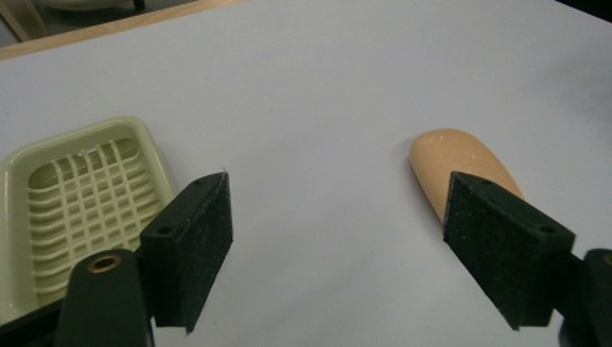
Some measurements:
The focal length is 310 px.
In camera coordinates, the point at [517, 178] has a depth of 0.223 metres.
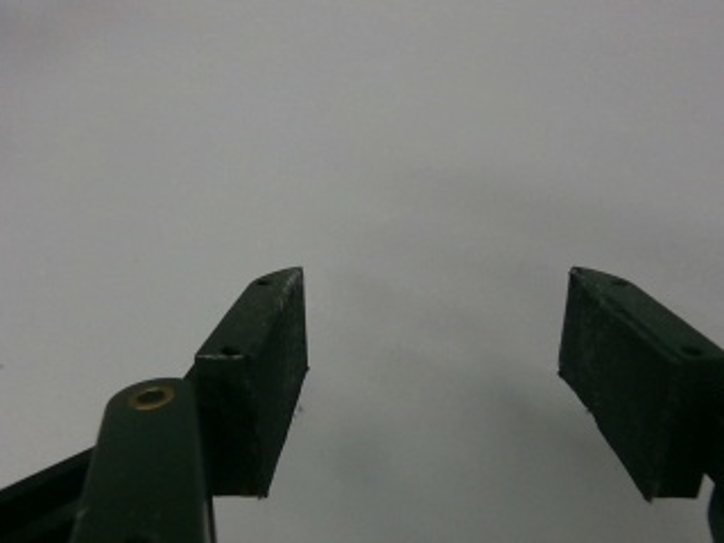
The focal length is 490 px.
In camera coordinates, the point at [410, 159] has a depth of 0.168 metres.
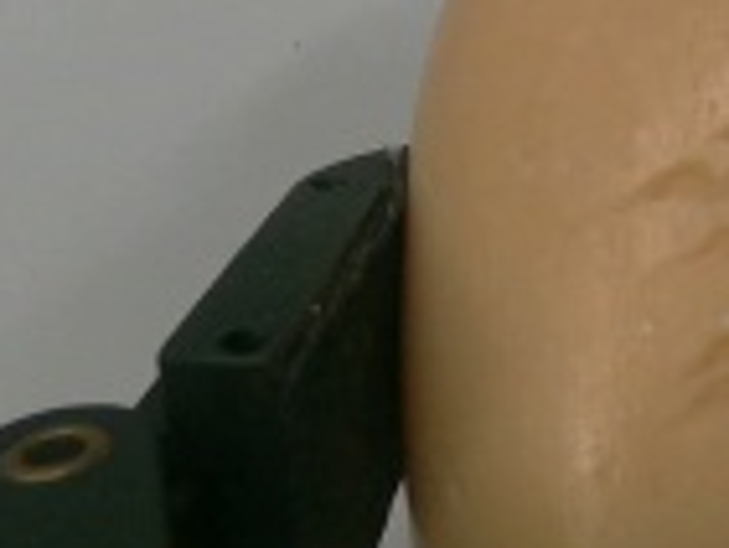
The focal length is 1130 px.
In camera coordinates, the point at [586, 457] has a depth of 0.075 metres.
